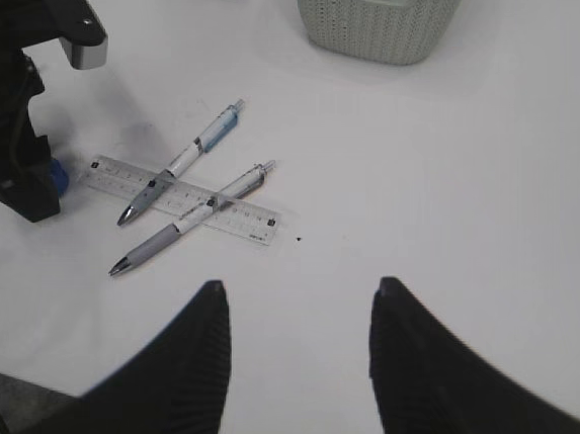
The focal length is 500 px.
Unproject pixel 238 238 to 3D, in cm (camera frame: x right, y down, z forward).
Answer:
(-3.9, 1.6, 37.9)

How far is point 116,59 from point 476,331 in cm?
39.3

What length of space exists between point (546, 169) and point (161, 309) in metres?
0.321

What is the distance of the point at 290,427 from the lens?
0.318 m

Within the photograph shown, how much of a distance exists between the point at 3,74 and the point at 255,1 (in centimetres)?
30.5

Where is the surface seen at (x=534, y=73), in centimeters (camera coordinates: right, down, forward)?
(22.8, -13.4, 45.4)

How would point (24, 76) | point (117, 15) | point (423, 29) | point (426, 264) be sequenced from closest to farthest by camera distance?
point (24, 76) → point (426, 264) → point (423, 29) → point (117, 15)

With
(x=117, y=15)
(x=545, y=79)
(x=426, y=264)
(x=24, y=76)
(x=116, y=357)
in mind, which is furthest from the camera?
(x=117, y=15)

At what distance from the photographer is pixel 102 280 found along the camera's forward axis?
1.200 ft

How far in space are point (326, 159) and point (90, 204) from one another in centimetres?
19.1

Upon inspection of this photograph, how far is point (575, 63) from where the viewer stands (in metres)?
0.459

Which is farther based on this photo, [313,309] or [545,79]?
[545,79]

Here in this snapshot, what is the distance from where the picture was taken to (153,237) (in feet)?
1.220

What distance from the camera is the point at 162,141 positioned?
424 millimetres

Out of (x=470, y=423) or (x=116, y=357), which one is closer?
(x=470, y=423)

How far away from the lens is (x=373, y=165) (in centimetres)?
40.9

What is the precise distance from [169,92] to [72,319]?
0.694ft

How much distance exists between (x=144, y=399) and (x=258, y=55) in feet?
1.441

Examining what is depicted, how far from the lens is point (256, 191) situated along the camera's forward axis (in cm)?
39.9

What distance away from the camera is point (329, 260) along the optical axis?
1.213ft

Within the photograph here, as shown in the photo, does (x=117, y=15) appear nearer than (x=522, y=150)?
No

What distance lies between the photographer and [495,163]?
1.337 ft

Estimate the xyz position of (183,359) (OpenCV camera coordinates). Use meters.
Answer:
(-0.017, 0.023, 0.084)
